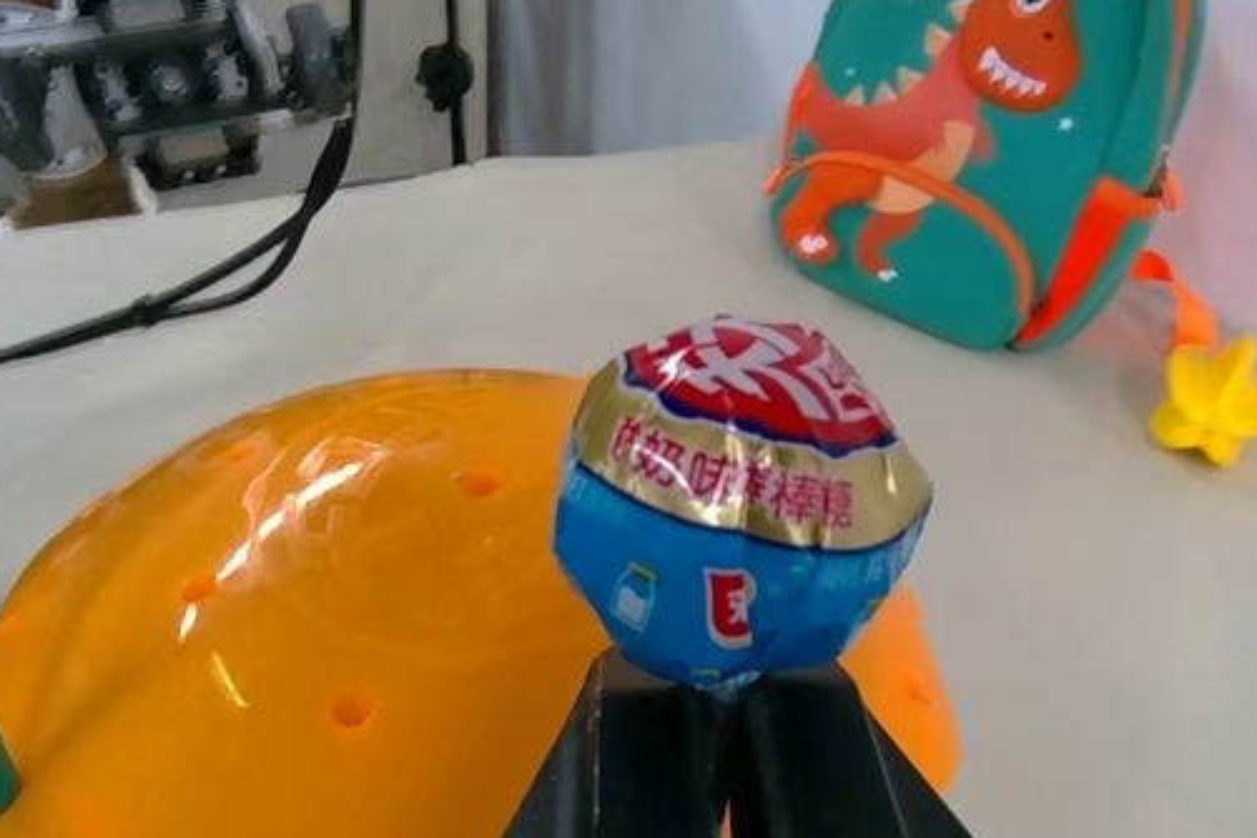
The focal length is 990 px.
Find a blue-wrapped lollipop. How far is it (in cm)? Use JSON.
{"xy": [743, 510], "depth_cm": 7.1}
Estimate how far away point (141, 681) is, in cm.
13.7
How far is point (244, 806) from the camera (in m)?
0.12
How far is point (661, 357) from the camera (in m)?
0.08
